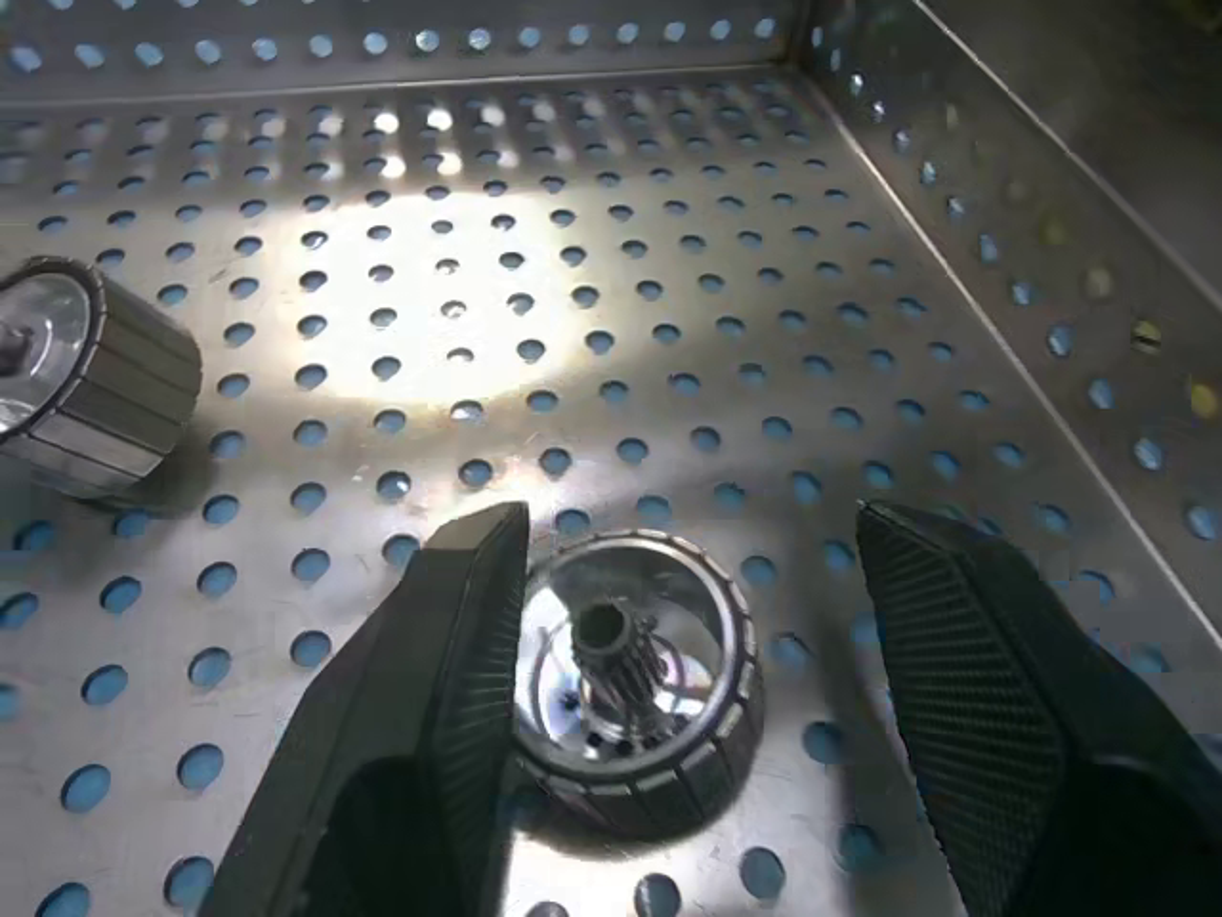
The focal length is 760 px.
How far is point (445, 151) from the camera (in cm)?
20.3
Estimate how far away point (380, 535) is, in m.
0.13
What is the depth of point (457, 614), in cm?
7.7
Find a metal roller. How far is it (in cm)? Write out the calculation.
Pixel: (100, 373)
Edges: (100, 274), (100, 495)
Size in the image = 495 - 274 = 221 px
True size: about 3.7 cm
Distance = focal length * true size / size in the image = 760 * 3.7 / 221 = 12.7 cm
